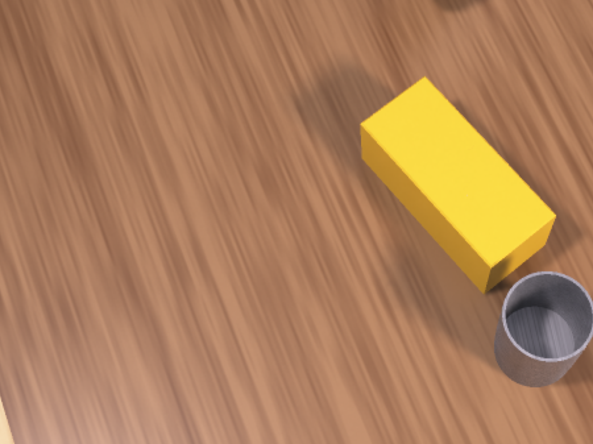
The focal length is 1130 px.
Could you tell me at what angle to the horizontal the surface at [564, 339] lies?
1 degree.
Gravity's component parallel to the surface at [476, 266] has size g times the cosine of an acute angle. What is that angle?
0 degrees.
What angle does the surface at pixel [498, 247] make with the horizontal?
0 degrees.
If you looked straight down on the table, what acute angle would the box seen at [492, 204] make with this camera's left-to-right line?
52 degrees.
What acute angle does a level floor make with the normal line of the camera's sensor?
69 degrees.
